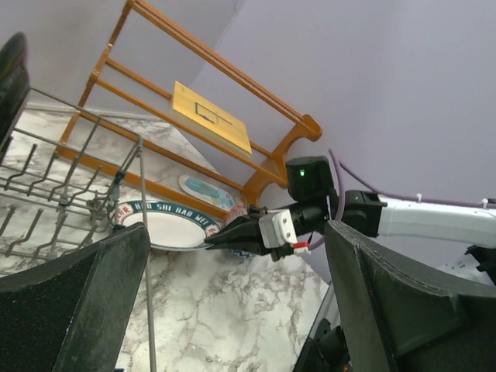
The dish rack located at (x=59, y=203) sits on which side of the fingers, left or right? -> left
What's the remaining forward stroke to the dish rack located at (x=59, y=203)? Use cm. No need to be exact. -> about 19 cm
